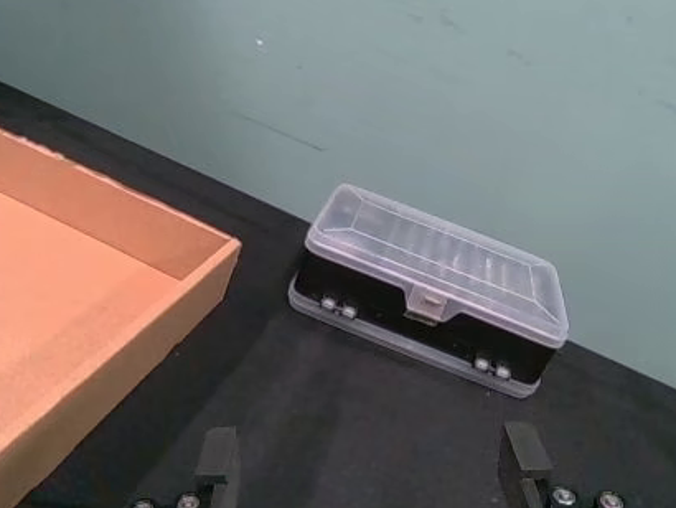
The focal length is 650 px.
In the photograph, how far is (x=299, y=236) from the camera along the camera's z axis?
457 millimetres

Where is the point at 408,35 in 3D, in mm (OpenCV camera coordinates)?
(72, -225, 660)

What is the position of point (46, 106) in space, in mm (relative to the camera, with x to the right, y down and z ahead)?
(-227, -115, 495)

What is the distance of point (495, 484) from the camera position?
0.319 metres

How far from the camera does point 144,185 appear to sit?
44.4 cm

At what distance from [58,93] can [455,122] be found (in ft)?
1.687

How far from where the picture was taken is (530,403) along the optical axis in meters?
0.385

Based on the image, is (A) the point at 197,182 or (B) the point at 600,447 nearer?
(B) the point at 600,447

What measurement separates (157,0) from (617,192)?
54.6 centimetres

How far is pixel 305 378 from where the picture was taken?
0.336m

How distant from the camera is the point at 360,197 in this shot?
421 mm

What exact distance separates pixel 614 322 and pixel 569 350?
11.85 inches

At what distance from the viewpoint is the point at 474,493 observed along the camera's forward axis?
0.309 metres

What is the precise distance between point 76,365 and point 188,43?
1.777 ft

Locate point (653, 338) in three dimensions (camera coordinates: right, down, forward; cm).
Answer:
(33.9, 9.1, 70.8)

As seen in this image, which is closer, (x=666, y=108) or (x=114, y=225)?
(x=114, y=225)

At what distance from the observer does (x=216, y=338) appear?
33.9cm

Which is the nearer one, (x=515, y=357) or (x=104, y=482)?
(x=104, y=482)

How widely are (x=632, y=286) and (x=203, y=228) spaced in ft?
1.688

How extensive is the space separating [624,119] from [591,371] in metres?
0.304

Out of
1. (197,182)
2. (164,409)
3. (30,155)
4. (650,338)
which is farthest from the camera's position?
(650,338)

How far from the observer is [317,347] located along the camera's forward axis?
1.185ft

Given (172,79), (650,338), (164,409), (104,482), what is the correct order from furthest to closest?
(172,79)
(650,338)
(164,409)
(104,482)
